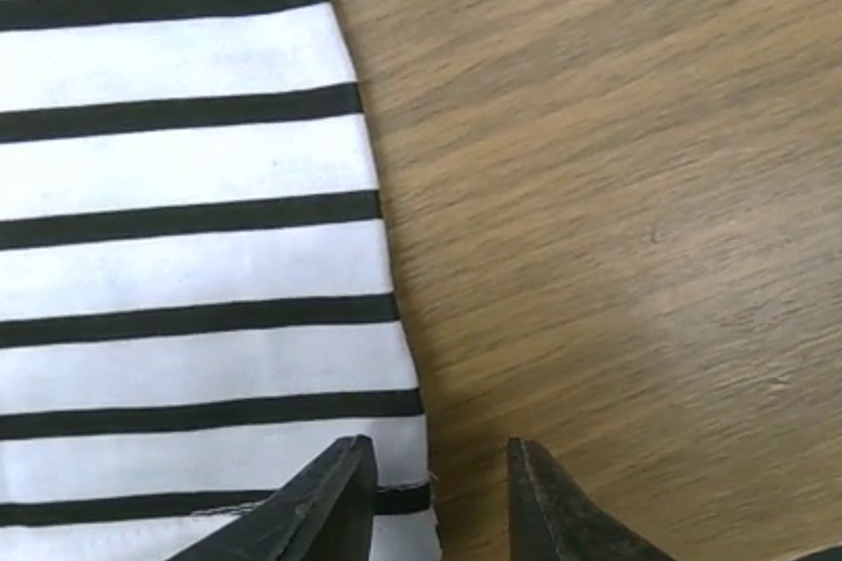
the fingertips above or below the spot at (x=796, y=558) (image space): Above.
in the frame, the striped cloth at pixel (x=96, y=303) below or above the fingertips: Above.
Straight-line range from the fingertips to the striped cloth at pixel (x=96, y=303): 7 centimeters.
